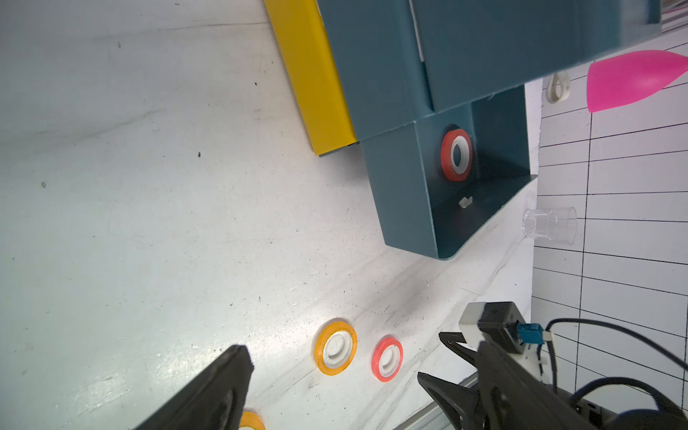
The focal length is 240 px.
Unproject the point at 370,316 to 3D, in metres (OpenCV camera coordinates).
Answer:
(0.024, 0.127, 0.324)

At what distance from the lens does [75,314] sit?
16.0cm

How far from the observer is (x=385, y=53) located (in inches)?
5.87

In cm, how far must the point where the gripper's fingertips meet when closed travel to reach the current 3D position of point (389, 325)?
27.5

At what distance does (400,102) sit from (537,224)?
1.961 feet

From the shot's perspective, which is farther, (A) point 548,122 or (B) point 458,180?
(A) point 548,122

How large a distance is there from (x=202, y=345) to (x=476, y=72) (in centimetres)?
26.8

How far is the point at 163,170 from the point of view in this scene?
18.4 centimetres

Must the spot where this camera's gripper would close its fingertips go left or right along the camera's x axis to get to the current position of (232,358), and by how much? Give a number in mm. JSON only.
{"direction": "left", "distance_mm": 43}

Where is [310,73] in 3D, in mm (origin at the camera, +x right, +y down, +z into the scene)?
(-36, -113, 204)

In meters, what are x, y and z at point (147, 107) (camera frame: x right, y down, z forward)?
(-0.151, -0.074, 0.177)

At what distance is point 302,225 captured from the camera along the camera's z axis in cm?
25.6

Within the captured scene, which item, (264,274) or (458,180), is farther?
(458,180)

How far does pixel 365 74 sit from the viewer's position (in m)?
0.17

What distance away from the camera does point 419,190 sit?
16.9 centimetres

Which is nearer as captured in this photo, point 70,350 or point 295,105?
point 70,350

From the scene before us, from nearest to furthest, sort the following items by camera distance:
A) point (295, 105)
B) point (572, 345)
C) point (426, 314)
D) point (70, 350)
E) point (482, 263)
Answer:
point (70, 350) → point (295, 105) → point (426, 314) → point (482, 263) → point (572, 345)

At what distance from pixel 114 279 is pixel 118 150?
85 mm

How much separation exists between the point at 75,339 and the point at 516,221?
0.75 metres

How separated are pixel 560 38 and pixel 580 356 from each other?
850 millimetres

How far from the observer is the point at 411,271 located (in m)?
0.37

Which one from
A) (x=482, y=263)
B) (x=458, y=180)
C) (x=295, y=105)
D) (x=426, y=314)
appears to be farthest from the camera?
(x=482, y=263)

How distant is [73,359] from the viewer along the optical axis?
0.16 meters

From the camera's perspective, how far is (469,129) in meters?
0.31

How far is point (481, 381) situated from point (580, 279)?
77.1 centimetres

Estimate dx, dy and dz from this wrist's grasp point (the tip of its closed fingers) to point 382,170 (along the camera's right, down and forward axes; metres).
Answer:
(0.023, -0.083, 0.094)

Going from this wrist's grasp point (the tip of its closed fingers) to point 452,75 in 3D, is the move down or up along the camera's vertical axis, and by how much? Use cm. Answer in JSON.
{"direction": "up", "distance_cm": 12.0}
